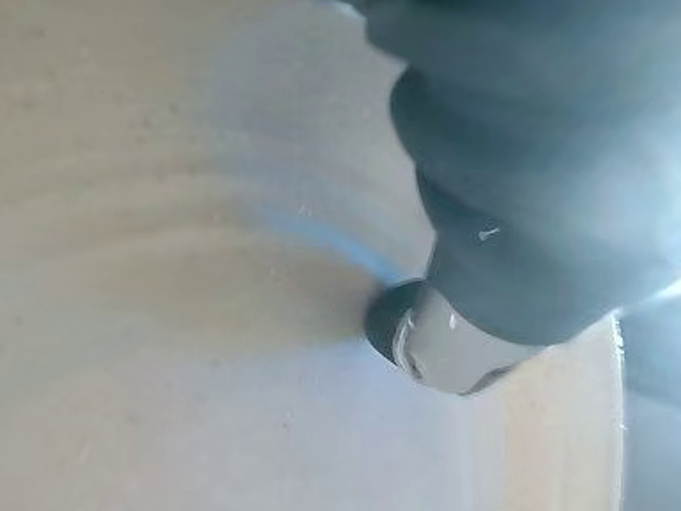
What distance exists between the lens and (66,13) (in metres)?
0.07

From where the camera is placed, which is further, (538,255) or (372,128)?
(372,128)

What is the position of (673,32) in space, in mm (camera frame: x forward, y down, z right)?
(53, -19, 28)

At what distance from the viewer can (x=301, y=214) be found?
103mm

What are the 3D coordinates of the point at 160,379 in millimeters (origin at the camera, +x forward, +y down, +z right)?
(92, 21, -31)

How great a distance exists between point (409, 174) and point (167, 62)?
1.92 inches

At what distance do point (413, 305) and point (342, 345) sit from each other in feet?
0.06

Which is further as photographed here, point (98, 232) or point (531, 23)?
point (98, 232)

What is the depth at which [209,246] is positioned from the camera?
0.09m

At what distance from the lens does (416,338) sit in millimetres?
95

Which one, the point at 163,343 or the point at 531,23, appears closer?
the point at 531,23

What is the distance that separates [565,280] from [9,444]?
83 millimetres

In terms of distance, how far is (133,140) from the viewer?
80 millimetres

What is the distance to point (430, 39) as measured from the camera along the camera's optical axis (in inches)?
2.39

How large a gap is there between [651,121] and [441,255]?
0.03 m

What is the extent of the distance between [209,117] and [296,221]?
0.03m

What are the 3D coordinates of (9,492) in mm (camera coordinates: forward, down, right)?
(78, 36, -51)

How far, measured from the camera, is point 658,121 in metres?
0.06

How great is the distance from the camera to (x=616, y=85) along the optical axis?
2.24 inches

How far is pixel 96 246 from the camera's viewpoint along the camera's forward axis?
8.2cm

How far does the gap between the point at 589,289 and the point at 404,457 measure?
0.07 meters
